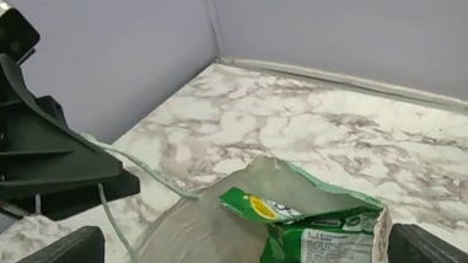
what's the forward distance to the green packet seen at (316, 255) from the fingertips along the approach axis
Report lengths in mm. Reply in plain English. The approach-axis offset between the TCP and the green packet seen at (316, 255) is 98 millimeters.
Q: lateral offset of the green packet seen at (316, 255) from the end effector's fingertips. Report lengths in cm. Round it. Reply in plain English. To line the gripper up with the green packet seen at (316, 255), it needs to move 4 centimeters to the right.
